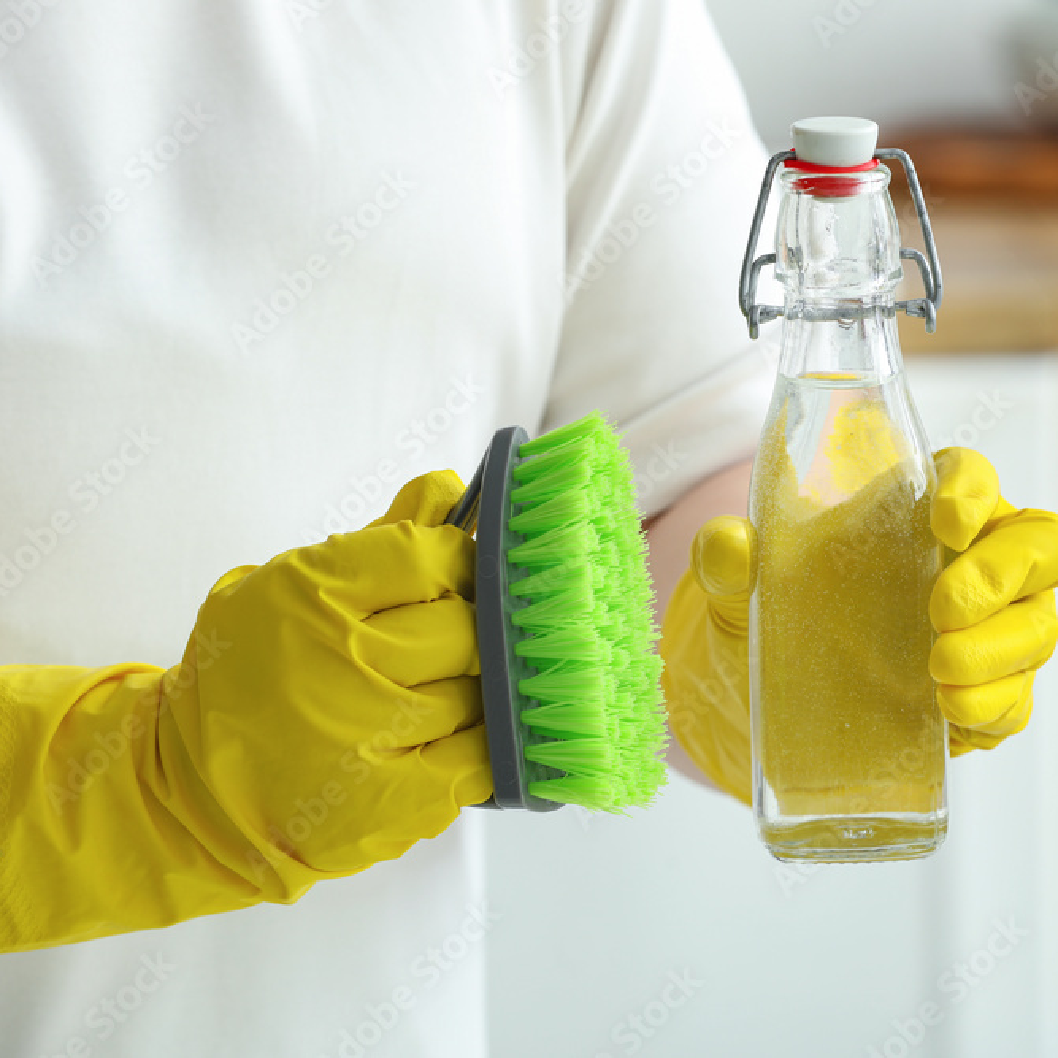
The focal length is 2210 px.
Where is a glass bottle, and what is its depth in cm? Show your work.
Pixel: (844, 524)
Endpoints: (831, 124), (851, 860)
Size in the image = √((851 − 831)² + (860 − 124)²) = 736 px
Actual size ≈ 20.8 cm
Distance from the camera = focal length × actual size ÷ size in the image = 2210 × 20.8 ÷ 736 = 62.5 cm
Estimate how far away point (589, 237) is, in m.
0.813
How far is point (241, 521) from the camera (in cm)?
73.4
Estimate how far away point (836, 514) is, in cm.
61.9
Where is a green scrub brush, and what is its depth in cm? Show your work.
Pixel: (565, 622)
Endpoints: (549, 432), (584, 806)
Size in the image = √((584 − 549)² + (806 − 432)²) = 376 px
Actual size ≈ 10.2 cm
Distance from the camera = focal length × actual size ÷ size in the image = 2210 × 10.2 ÷ 376 = 60.0 cm
